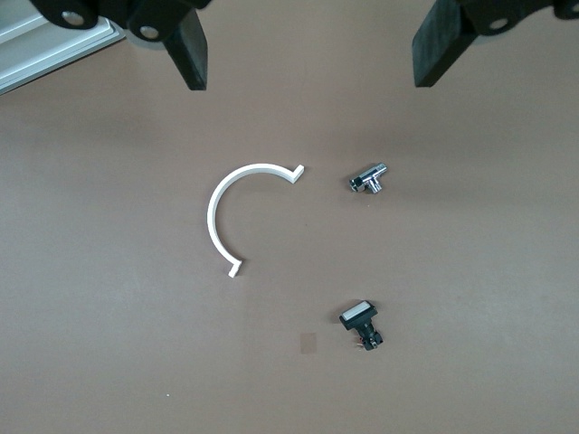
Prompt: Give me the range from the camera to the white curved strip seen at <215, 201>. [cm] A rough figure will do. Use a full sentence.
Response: The estimated depth of the white curved strip seen at <215, 201> from the camera is 52 cm.

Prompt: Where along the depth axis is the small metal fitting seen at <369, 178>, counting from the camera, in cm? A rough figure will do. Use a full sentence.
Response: Measured from the camera, the small metal fitting seen at <369, 178> is 52 cm away.

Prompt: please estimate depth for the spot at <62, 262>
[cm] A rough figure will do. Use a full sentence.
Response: The spot at <62, 262> has a depth from the camera of 52 cm.

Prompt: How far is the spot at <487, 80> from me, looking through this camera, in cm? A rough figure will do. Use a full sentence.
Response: The estimated depth of the spot at <487, 80> from the camera is 57 cm.

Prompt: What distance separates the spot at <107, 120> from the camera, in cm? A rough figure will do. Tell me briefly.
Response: The scene depth at the spot at <107, 120> is 55 cm.

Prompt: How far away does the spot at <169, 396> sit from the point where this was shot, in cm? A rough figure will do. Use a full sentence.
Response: The distance between the lens and the spot at <169, 396> is 50 cm.

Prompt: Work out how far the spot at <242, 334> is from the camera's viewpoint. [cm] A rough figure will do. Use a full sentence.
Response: The camera sees the spot at <242, 334> at a depth of 51 cm.

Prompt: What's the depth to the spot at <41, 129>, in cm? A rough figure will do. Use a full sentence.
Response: The estimated depth of the spot at <41, 129> from the camera is 55 cm.

